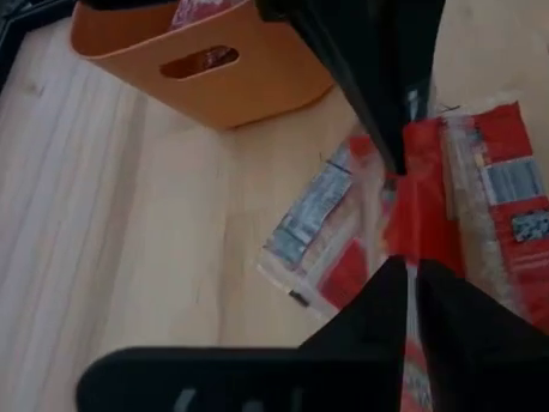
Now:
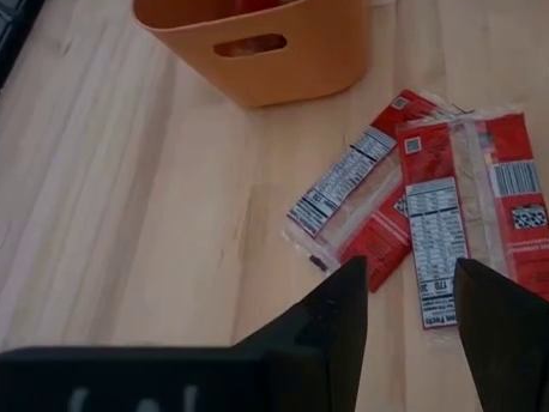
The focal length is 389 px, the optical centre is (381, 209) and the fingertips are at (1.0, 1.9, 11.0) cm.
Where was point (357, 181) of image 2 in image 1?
[336, 200]
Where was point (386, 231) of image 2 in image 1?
[370, 256]
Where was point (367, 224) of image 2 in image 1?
[349, 249]
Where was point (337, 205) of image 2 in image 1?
[315, 230]
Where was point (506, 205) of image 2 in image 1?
[504, 213]
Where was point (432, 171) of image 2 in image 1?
[417, 182]
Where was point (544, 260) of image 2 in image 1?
out of view
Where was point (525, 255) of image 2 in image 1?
[532, 273]
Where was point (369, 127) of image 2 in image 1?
[346, 138]
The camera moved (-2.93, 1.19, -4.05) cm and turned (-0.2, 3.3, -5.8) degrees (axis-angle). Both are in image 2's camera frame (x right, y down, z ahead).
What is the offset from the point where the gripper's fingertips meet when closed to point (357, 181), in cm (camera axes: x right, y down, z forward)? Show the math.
Match in image 1: (336, 200)
Lens distortion: small
With the camera's turn undone = (336, 200) rotated by (0.2, -3.3, 5.8) degrees = (314, 193)
Parallax in x = 314 - 357 = -43 px
Pixels from centre = 314 - 381 = -67 px
Depth = (focal length * move right - pixels from centre * move ahead) / parallax = (389 * (-2.93) - (-67) * (-4.05)) / (-43) = (-1139.77 - 271.35) / (-43) = -1411.12 / (-43) = 32.8 cm
Right of the camera = (x - centre x) * depth / focal length = (357 - 381) * 32.8 / 389 = -2.0 cm
Down from the camera = (y - centre y) * depth / focal length = (181 - 209) * 32.8 / 389 = -2.4 cm
Offset = (right, down, depth) - fingertips = (-2.0, -2.4, 32.8) - (1.0, 1.9, 11.0) = (-3.0, -4.3, 21.8) cm
Between the fingers? no
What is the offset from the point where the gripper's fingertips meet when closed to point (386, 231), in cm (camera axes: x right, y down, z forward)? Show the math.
Match in image 1: (370, 256)
Lens distortion: small
With the camera's turn undone = (370, 256) rotated by (0.2, -3.3, 5.8) degrees = (343, 252)
Parallax in x = 343 - 386 = -43 px
Pixels from centre = 343 - 381 = -38 px
Depth = (focal length * move right - pixels from centre * move ahead) / parallax = (389 * (-2.93) - (-38) * (-4.05)) / (-43) = (-1139.77 - 153.9) / (-43) = -1293.67 / (-43) = 30.1 cm
Right of the camera = (x - centre x) * depth / focal length = (386 - 381) * 30.1 / 389 = 0.4 cm
Down from the camera = (y - centre y) * depth / focal length = (231 - 209) * 30.1 / 389 = 1.7 cm
Offset = (right, down, depth) - fingertips = (0.4, 1.7, 30.1) - (1.0, 1.9, 11.0) = (-0.6, -0.2, 19.1) cm
Between the fingers? no
